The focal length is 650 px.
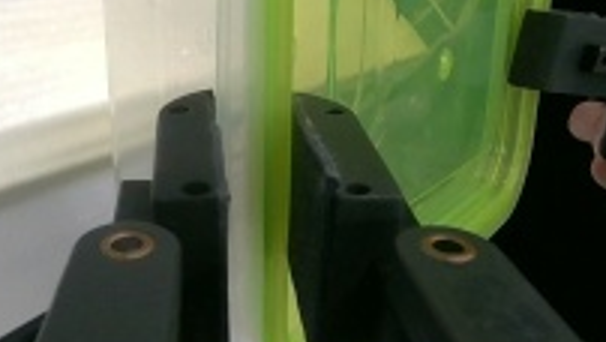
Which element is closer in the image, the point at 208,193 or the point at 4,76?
the point at 208,193

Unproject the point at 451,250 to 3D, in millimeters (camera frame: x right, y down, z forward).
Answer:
(17, 9, 81)

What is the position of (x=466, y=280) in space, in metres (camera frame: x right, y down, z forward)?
(0.017, 0.012, 0.073)

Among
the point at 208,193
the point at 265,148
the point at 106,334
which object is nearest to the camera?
the point at 106,334

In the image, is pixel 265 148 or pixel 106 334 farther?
pixel 265 148

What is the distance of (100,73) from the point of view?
1.523 ft

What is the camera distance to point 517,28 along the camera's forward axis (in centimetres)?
23.1

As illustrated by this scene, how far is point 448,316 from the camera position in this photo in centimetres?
6.7

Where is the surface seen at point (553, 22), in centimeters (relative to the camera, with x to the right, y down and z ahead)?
(8.1, -4.9, 22.7)

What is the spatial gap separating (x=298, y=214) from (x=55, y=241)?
0.989 feet

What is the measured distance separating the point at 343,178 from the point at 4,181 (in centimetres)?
32.7

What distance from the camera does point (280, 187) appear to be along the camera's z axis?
10.5 centimetres

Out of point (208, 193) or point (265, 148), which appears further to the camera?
point (265, 148)

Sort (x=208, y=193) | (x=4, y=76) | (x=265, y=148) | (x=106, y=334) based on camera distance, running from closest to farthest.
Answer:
(x=106, y=334)
(x=208, y=193)
(x=265, y=148)
(x=4, y=76)

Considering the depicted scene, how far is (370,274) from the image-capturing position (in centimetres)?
8.6

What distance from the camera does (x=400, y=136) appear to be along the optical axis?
0.214 meters

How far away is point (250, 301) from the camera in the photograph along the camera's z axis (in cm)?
11.3

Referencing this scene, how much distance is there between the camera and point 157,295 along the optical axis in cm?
6.5

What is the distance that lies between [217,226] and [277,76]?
3.1cm

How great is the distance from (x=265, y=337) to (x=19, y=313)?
258mm

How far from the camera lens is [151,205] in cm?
8.6

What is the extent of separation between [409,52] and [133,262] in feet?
0.489
